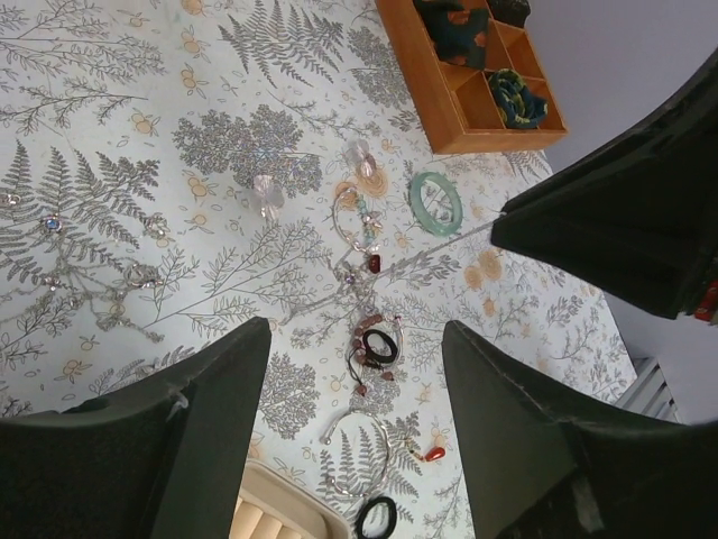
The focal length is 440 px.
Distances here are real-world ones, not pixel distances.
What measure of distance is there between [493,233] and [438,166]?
33.2cm

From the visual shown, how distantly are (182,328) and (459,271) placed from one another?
11.82 inches

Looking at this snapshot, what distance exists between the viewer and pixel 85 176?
0.29 m

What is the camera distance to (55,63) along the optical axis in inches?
11.76

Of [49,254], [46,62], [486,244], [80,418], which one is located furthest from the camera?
[486,244]

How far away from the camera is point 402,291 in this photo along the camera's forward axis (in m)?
0.43

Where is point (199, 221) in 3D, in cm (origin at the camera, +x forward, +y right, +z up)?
(32.7, -12.2, 4.1)

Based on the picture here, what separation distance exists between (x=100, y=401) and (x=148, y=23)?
37.2 cm

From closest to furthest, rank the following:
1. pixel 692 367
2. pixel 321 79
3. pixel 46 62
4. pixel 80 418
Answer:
pixel 80 418
pixel 46 62
pixel 321 79
pixel 692 367

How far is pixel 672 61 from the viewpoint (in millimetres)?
596

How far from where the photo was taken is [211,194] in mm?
339

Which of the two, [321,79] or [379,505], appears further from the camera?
[321,79]

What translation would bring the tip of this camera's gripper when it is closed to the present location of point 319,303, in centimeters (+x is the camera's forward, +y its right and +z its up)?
(21.9, -3.2, -0.5)

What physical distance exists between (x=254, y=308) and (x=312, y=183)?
0.435ft

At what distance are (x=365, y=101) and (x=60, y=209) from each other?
314mm

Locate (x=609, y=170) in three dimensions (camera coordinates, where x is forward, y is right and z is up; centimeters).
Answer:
(16.0, 9.2, 3.9)

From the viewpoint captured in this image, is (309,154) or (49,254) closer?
(49,254)

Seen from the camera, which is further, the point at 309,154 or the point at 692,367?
the point at 692,367

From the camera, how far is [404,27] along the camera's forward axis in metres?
0.51

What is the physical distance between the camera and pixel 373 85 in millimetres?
487

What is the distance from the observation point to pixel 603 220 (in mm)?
169

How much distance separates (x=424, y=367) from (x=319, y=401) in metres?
0.12

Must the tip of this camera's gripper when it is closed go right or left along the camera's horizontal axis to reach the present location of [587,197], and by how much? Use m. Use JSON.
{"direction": "right", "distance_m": 0.091}

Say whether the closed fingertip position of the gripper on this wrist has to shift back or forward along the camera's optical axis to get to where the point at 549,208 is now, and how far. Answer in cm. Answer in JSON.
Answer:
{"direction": "forward", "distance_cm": 2.9}

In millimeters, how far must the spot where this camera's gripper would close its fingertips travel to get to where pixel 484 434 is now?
60

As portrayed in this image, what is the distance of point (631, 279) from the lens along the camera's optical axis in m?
0.17

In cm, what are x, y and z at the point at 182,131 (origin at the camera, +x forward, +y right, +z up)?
(33.9, -14.0, 11.2)
